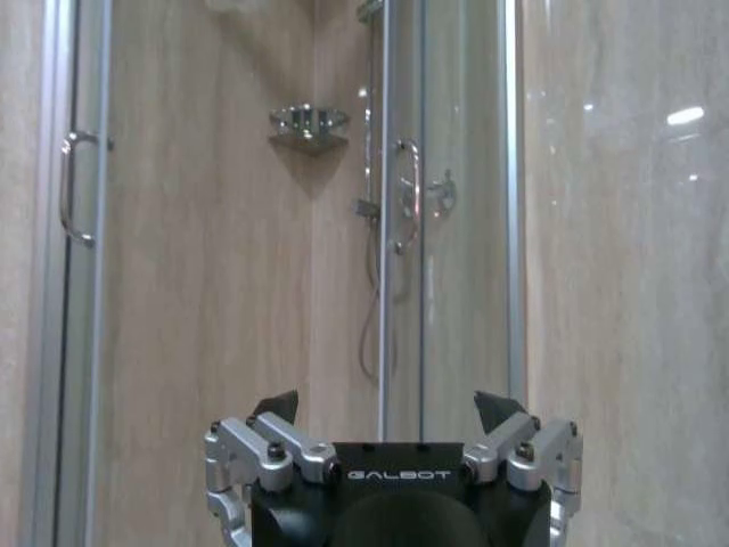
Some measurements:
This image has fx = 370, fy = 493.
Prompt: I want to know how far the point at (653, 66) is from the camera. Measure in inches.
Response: 30.1 inches

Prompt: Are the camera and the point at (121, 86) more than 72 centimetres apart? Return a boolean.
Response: true

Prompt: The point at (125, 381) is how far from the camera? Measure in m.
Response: 1.052 metres

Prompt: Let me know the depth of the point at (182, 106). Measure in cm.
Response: 118.2 centimetres

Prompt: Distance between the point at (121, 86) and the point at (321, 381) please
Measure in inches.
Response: 37.8 inches

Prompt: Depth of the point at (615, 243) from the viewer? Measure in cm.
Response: 78.8 centimetres

